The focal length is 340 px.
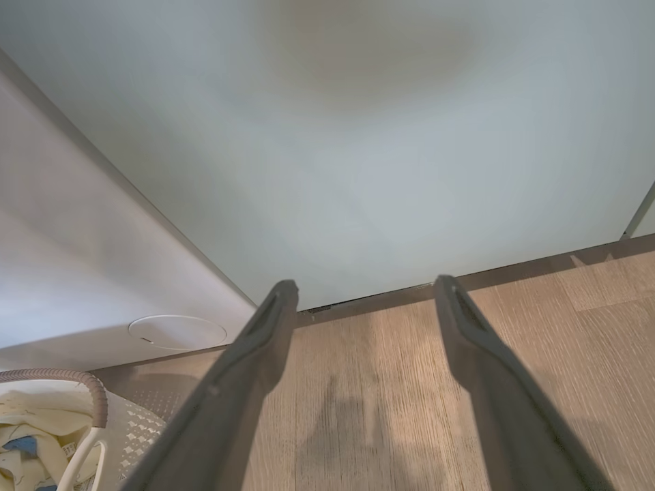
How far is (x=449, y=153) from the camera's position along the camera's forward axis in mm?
234

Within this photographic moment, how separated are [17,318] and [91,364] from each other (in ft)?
0.49

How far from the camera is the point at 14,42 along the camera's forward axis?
17.0cm

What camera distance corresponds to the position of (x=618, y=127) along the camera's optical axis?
220 millimetres

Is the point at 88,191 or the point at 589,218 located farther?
the point at 589,218

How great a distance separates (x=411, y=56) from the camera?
0.594 ft

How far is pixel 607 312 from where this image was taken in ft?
1.23

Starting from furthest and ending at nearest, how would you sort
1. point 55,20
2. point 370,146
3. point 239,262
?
point 239,262
point 370,146
point 55,20

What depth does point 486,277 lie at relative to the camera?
0.45 metres

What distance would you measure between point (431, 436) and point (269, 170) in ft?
1.09

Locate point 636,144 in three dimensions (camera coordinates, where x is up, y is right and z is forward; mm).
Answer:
(80, 244, 233)

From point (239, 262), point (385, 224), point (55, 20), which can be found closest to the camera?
point (55, 20)

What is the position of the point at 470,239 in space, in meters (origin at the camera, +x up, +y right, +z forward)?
(0.005, 0.142, 0.319)

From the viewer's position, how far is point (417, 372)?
404mm

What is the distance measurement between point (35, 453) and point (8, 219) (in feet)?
1.10

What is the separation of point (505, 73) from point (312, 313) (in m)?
0.39

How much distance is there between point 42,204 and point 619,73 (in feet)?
1.32

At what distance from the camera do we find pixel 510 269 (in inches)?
17.57

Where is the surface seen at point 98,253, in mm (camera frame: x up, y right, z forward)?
(-7, -193, 302)

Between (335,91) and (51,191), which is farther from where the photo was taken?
(51,191)

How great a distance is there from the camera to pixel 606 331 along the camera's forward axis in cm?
36.2

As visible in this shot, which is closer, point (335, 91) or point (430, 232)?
point (335, 91)

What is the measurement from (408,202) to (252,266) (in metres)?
0.16
